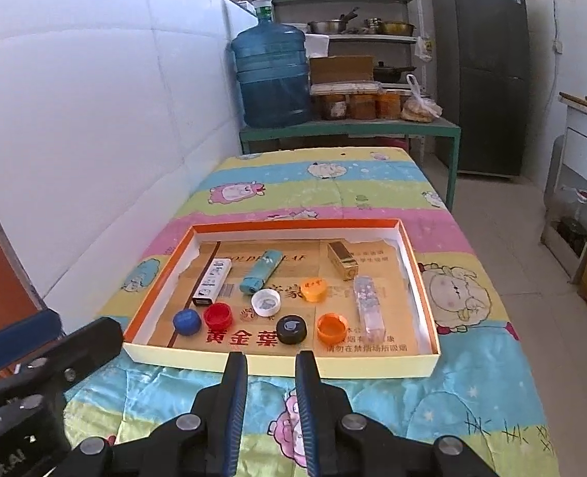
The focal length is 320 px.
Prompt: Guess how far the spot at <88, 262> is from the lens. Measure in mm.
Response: 358 mm

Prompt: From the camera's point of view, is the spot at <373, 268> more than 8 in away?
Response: yes

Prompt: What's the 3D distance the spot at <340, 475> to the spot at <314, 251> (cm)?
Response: 37.4 cm

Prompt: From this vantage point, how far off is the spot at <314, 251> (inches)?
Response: 16.9 in

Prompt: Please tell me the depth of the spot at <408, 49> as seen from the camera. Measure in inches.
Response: 77.6 in

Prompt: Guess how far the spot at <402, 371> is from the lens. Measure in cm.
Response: 24.7 cm

